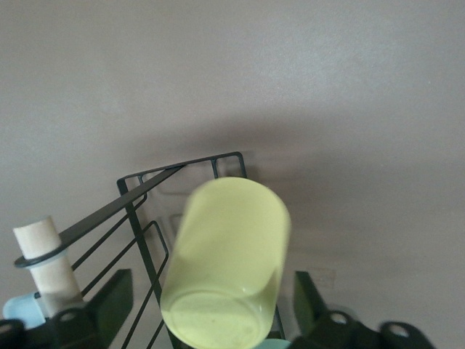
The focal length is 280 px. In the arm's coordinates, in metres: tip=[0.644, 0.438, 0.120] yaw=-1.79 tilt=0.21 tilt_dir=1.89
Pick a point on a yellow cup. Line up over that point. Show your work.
Yellow cup: pixel (224, 254)
Going straight down, the gripper lands at: (215, 278)
Error right in the picture: about 0.007 m
Error up in the picture: about 0.020 m
Picture right, in the arm's axes = (cos(yaw), sin(yaw)) = (cos(-1.79), sin(-1.79)) = (-0.217, -0.976)
Picture up, in the arm's axes = (-sin(yaw), cos(yaw)) = (0.976, -0.217)
Move = error right * picture right + error up * picture up = 0.007 * (-0.217, -0.976) + 0.020 * (0.976, -0.217) = (0.018, -0.011) m
Target = tip + move = (0.644, 0.438) + (0.018, -0.011) = (0.662, 0.427) m
Distance to move = sqrt(0.018^2 + (-0.011)^2) = 0.021 m
Lined up already (within 0.02 m)? 0.021 >= 0.02, so no
